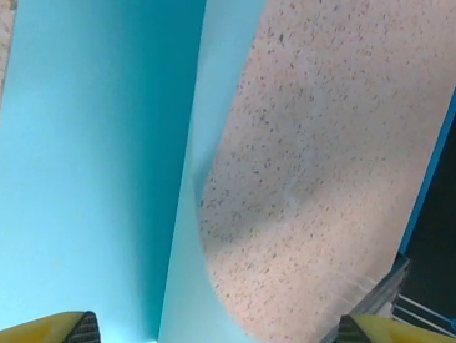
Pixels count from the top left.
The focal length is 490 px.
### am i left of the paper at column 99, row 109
no

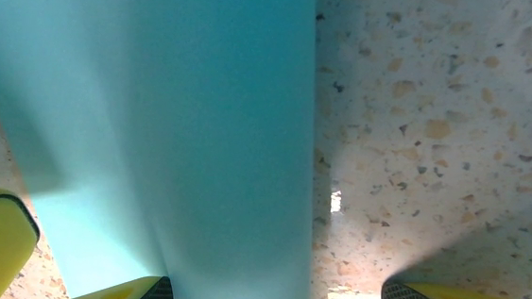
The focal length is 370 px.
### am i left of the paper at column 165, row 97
no

